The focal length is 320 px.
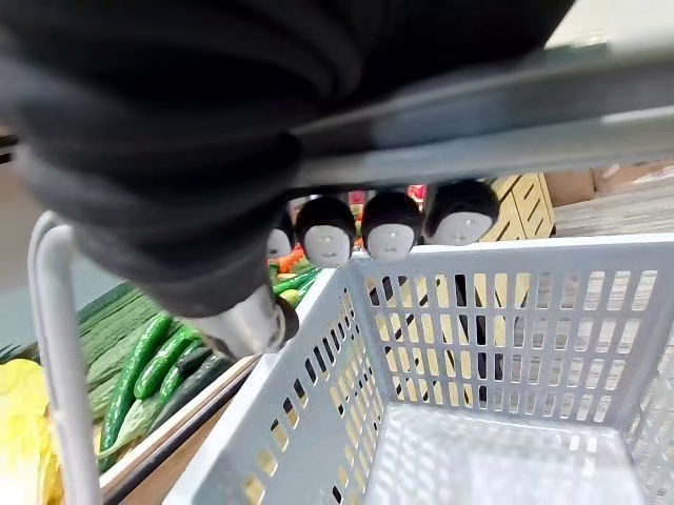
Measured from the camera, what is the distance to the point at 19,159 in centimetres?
5.1

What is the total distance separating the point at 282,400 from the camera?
19.0 centimetres

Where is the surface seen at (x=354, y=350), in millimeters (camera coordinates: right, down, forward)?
(24, 79, 290)

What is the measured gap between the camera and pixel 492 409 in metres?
0.309

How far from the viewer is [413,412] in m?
0.337

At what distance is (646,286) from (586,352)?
0.219 ft

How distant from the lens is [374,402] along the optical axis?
32.6 cm

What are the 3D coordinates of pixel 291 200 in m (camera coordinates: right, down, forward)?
(-0.011, -0.018, 0.090)

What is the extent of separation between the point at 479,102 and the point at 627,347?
0.279 meters

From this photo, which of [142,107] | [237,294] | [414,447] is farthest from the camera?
[414,447]

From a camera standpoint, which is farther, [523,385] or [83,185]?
[523,385]

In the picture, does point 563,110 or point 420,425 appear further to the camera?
point 420,425

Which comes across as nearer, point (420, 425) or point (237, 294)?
point (237, 294)

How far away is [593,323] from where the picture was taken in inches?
9.24

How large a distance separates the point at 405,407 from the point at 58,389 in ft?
1.040

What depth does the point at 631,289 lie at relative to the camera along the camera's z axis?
8.43 inches

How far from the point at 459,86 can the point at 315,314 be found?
0.192m

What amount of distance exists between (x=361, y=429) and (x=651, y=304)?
24.2 cm

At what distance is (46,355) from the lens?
101mm

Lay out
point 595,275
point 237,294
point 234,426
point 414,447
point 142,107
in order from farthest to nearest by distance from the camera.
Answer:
point 414,447, point 595,275, point 234,426, point 237,294, point 142,107

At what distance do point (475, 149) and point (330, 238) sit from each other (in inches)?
1.63

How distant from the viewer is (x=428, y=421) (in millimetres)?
326

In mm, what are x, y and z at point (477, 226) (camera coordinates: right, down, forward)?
(39, -10, 83)
